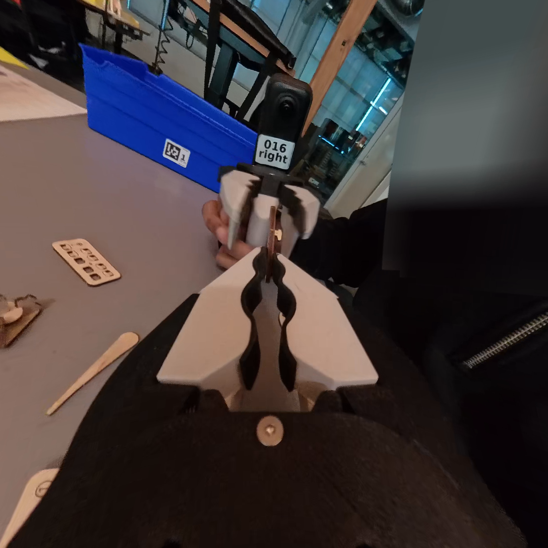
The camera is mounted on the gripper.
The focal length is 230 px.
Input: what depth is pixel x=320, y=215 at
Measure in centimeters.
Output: 360.8 cm
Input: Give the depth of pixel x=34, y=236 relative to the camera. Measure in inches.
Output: 7.4 in
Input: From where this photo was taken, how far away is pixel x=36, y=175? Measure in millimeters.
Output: 237 mm
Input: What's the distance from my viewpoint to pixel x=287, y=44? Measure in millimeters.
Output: 4875 mm
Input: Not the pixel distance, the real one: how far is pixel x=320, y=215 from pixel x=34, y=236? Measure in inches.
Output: 143.8 in
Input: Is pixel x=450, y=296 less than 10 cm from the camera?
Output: nope
